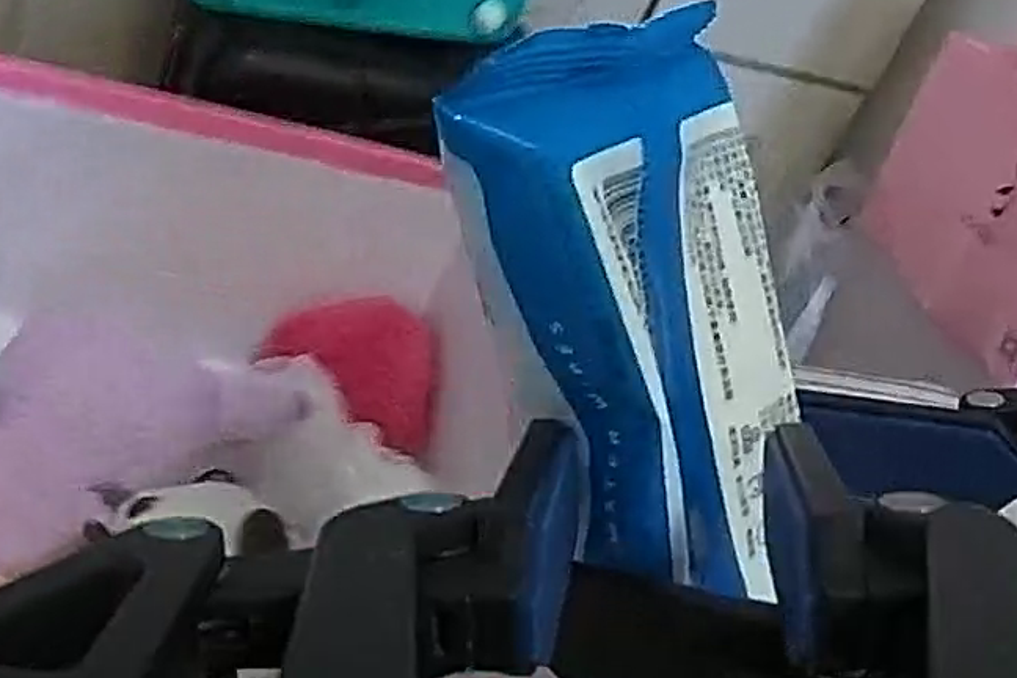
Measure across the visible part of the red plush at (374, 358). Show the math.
True size ≈ 5.9 cm
Edge pixels: (303, 307), (437, 403)
Apparent size = √((437 - 303)² + (403 - 307)²) = 165 px
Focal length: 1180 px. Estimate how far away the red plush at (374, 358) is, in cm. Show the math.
Distance from the camera = focal length · true size / apparent size = 1180 · 5.9 / 165 = 42.2 cm
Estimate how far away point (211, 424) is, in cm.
31.3
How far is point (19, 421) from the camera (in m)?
0.287
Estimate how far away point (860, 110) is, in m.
1.464
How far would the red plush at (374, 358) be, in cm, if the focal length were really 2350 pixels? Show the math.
Distance from the camera = focal length · true size / apparent size = 2350 · 5.9 / 165 = 84.0 cm
